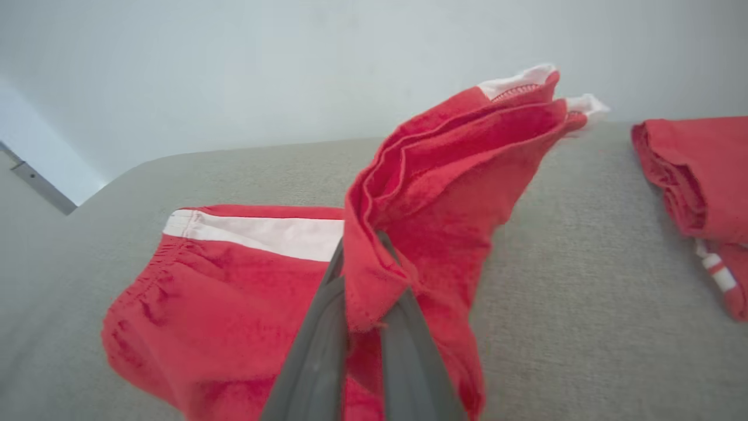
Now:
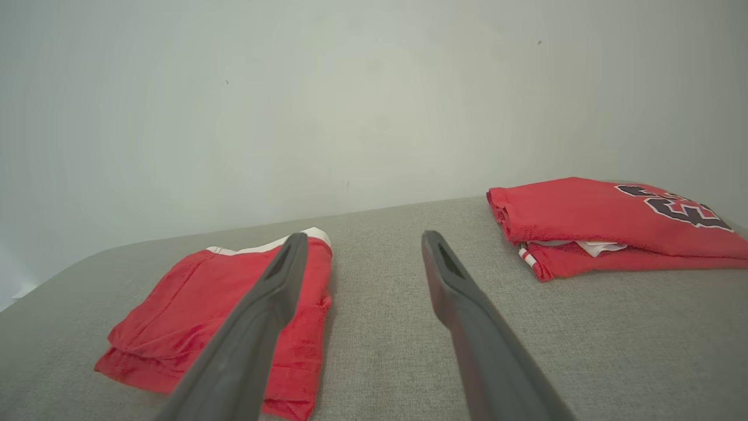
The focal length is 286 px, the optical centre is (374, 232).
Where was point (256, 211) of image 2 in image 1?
[299, 125]
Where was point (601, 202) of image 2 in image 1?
out of view
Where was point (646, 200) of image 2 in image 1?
out of view
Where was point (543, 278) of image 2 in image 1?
[743, 316]
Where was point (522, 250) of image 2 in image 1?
[713, 258]
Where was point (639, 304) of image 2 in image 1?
out of view
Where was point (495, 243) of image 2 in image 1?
[648, 223]
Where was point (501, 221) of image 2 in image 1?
[668, 186]
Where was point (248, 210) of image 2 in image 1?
[290, 122]
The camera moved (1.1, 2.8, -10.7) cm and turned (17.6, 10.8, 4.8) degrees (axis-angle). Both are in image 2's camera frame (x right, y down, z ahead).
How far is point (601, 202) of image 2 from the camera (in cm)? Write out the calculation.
Match in image 1: out of view, so can't triangulate
Depth by eye ≈ 29.8 cm
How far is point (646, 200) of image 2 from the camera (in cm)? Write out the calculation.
Match in image 1: out of view, so can't triangulate
Depth by eye ≈ 29.0 cm
